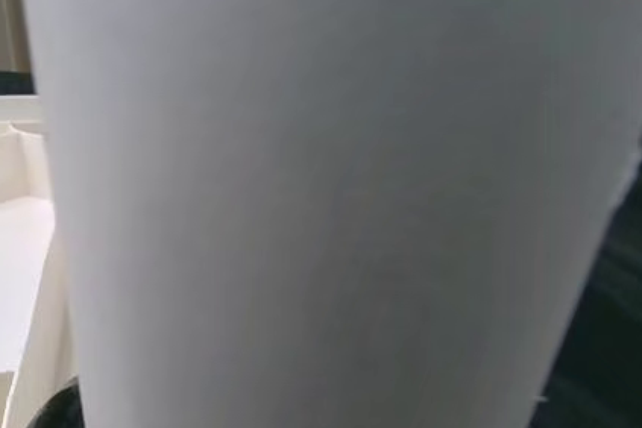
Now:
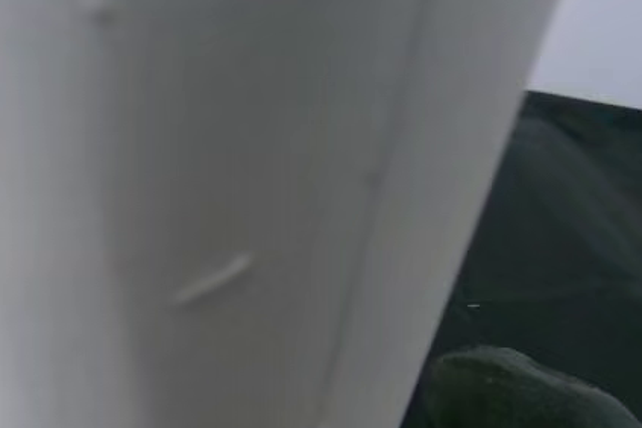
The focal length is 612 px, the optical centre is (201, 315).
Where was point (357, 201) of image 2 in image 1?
[595, 153]
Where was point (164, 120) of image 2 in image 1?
[433, 103]
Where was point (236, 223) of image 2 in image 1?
[491, 197]
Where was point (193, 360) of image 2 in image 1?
[438, 346]
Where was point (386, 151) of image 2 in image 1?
[621, 99]
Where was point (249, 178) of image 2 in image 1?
[507, 148]
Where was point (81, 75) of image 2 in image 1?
[353, 68]
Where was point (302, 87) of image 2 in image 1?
[564, 48]
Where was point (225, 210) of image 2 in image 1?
[482, 185]
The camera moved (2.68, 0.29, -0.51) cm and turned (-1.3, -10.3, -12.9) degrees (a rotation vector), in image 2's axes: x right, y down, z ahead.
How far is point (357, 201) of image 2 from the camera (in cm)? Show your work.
Match in image 1: (595, 153)
Lens distortion: small
Without the rotation = (595, 153) rotated by (1.3, 10.3, 12.9) degrees = (810, 232)
Shift in x = 810 - 357 = 453 px
Pixels from centre = 810 - 201 = 609 px
Depth = (focal length * move right - pixels from centre * move ahead) / shift = (612 * 2.68 - 609 * (-0.51)) / 453 = (1640.16 - (-310.59)) / 453 = 1950.75 / 453 = 4.3 cm
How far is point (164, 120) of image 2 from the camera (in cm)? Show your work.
Match in image 1: (433, 103)
Lens distortion: small
Without the rotation = (433, 103) rotated by (1.3, 10.3, 12.9) degrees = (621, 142)
Shift in x = 621 - 164 = 457 px
Pixels from centre = 621 - 201 = 420 px
Depth = (focal length * move right - pixels from centre * move ahead) / shift = (612 * 2.68 - 420 * (-0.51)) / 457 = (1640.16 - (-214.2)) / 457 = 1854.36 / 457 = 4.1 cm
